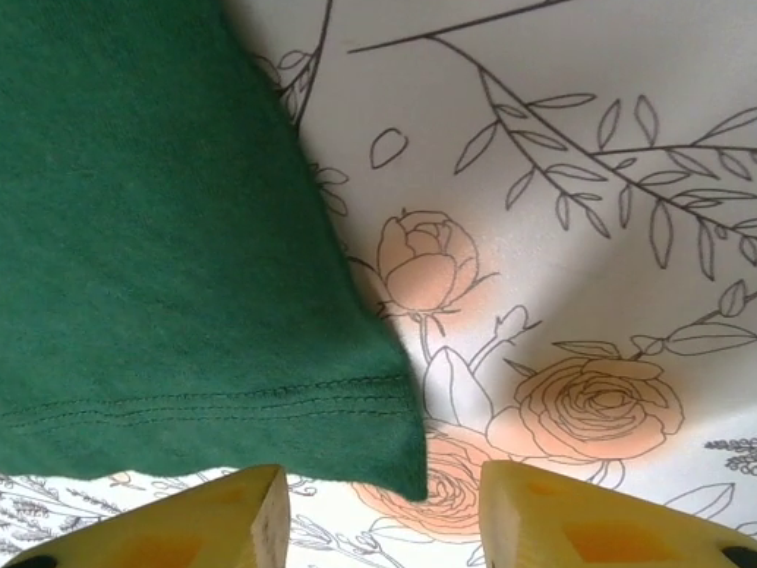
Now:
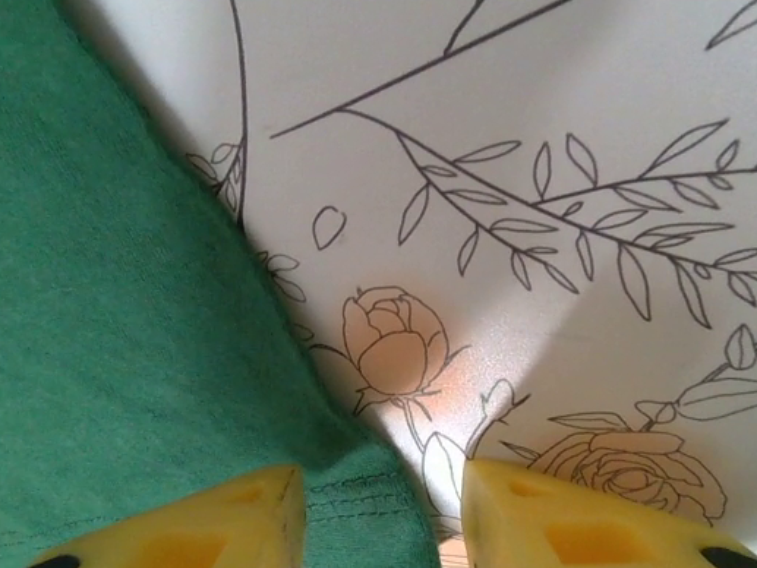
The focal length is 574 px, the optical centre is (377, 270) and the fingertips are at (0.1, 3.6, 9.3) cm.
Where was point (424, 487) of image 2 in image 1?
[422, 392]
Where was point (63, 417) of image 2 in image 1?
[59, 300]
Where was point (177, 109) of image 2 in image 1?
[254, 5]
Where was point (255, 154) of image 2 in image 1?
[327, 66]
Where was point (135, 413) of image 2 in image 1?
[142, 302]
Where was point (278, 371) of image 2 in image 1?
[309, 275]
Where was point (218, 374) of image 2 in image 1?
[243, 271]
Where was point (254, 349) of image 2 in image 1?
[287, 251]
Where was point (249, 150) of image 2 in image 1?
[322, 61]
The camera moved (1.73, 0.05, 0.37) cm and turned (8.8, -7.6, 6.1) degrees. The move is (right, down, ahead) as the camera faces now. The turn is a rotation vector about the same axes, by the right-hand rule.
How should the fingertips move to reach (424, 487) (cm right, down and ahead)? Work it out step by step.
Match in image 1: (422, 392)
Lens distortion: small
With the camera's turn undone = (422, 392) rotated by (-8.8, 7.6, -6.1) degrees = (522, 482)
Disparity in x = 522 − 424 = 98 px
Pixels from centre = 522 − 377 = 145 px
Depth = (focal length × move right − pixels from centre × move ahead) / disparity = (574 × 1.73 − 145 × 0.37) / 98 = (993.02 − 53.65) / 98 = 939.37 / 98 = 9.6 cm
Right of the camera = (x − centre x) × depth / focal length = (424 − 377) × 9.6 / 574 = 0.8 cm
Down from the camera = (y − centre y) × depth / focal length = (487 − 270) × 9.6 / 574 = 3.6 cm
Offset = (right, down, depth) − fingertips = (0.8, 3.6, 9.6) − (0.1, 3.6, 9.3) = (0.7, 0.0, 0.3) cm
Is that point where the fingertips would close? yes
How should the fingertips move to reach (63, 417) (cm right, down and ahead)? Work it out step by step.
Match in image 1: (59, 300)
Lens distortion: small
With the camera's turn undone = (59, 300) rotated by (-8.8, 7.6, -6.1) degrees = (155, 414)
Disparity in x = 155 − 63 = 92 px
Pixels from centre = 155 − 377 = -222 px
Depth = (focal length × move right − pixels from centre × move ahead) / disparity = (574 × 1.73 − (-222) × 0.37) / 92 = (993.02 − (-82.14)) / 92 = 1075.16 / 92 = 11.7 cm
Right of the camera = (x − centre x) × depth / focal length = (63 − 377) × 11.7 / 574 = -6.4 cm
Down from the camera = (y − centre y) × depth / focal length = (417 − 270) × 11.7 / 574 = 3.0 cm
Offset = (right, down, depth) − fingertips = (-6.4, 3.0, 11.7) − (0.1, 3.6, 9.3) = (-6.5, -0.6, 2.4) cm
Is that point where the fingertips would close? no
